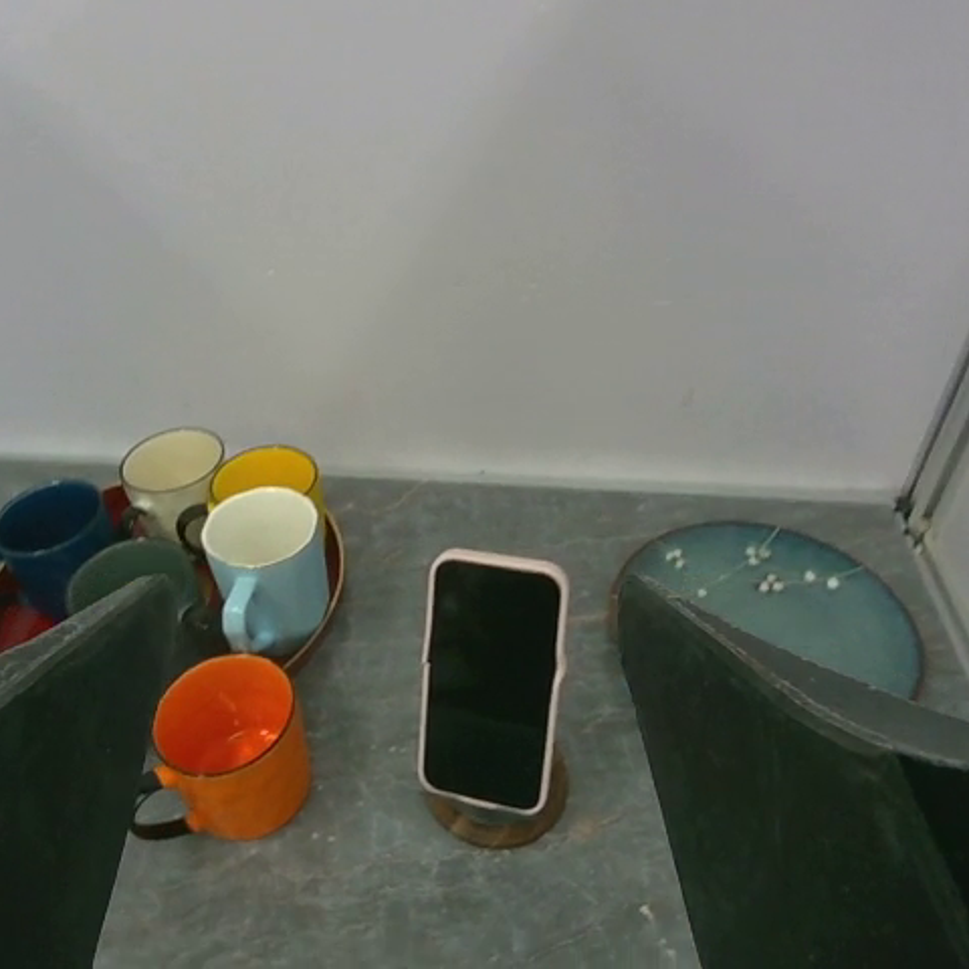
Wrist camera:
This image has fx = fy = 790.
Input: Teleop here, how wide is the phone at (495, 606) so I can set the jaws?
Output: 7.6 centimetres
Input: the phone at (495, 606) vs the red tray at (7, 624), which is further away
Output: the red tray
